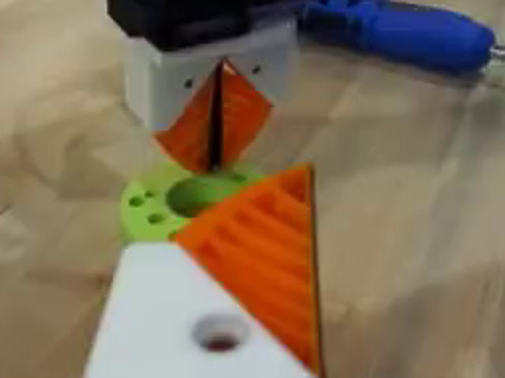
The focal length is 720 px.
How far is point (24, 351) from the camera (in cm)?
34.1
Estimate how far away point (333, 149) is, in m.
0.48
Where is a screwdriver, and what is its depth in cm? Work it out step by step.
Location: (422, 36)
Endpoints: (404, 61), (417, 7)
Size in pixels = √((417 − 404)² + (61 − 7)²) = 56 px
Real size ≈ 4.3 cm
Distance = focal length × real size ÷ size in pixels = 720 × 4.3 ÷ 56 = 55.3 cm
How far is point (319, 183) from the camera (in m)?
0.45
